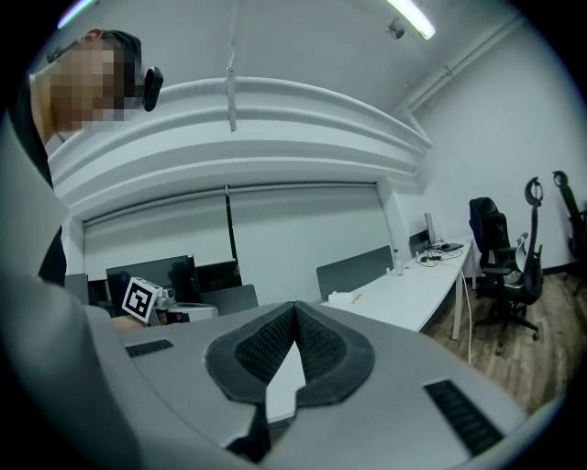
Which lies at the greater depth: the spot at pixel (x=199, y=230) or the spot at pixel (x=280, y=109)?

the spot at pixel (x=199, y=230)

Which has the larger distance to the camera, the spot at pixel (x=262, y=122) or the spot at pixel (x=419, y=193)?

the spot at pixel (x=419, y=193)

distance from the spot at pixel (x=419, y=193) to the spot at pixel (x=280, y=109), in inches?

approx. 94.1 in

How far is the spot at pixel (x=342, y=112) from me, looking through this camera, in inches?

approx. 57.1 in

